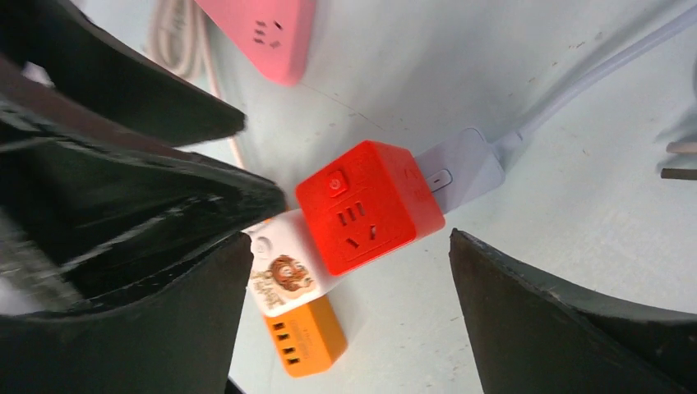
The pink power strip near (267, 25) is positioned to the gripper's left.
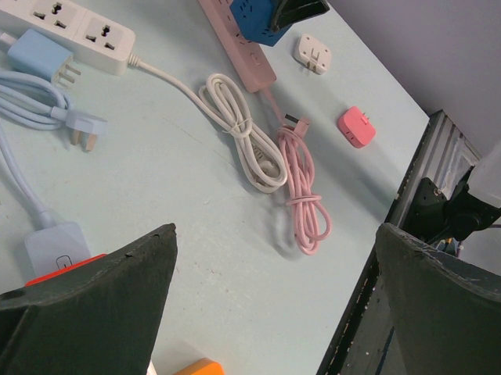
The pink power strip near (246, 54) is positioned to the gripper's left.
